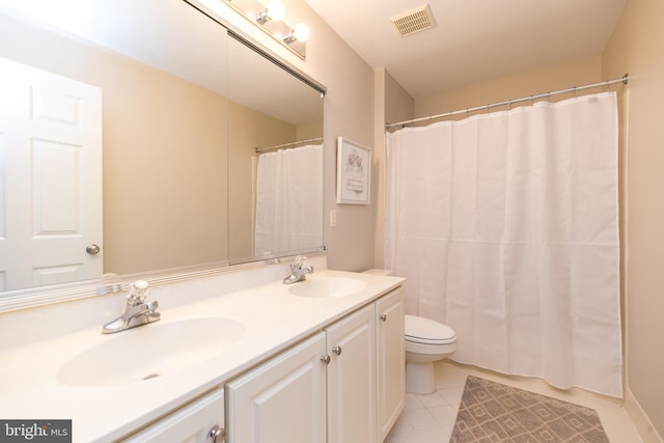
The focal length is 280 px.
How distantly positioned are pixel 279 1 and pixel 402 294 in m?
1.59

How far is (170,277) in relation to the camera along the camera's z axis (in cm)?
101

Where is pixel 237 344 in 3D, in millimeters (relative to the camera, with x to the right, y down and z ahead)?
(-243, 316, 724)

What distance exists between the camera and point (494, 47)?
2.06 meters

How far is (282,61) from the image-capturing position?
4.91 feet

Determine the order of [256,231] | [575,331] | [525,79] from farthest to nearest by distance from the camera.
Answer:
[525,79] → [575,331] → [256,231]

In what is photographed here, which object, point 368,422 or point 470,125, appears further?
point 470,125

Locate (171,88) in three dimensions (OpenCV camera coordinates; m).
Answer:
(-0.60, -0.50, 1.06)

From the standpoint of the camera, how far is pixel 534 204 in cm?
182

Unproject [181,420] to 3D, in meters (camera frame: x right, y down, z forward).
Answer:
(-0.28, 0.37, 0.52)

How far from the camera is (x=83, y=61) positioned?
839mm

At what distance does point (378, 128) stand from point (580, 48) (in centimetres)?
154

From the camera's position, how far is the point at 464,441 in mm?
1437

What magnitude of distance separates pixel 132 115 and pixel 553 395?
2.67 metres

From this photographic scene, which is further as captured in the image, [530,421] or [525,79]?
[525,79]

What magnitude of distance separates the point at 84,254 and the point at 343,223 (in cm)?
143

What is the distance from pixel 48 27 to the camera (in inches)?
30.7

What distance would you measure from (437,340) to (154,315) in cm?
149

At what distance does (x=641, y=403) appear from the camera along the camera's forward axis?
1435 mm

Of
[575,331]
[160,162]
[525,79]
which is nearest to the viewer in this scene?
[160,162]

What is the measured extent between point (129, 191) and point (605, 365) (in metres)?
2.56

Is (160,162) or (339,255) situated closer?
(160,162)

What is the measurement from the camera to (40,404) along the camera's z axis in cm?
49
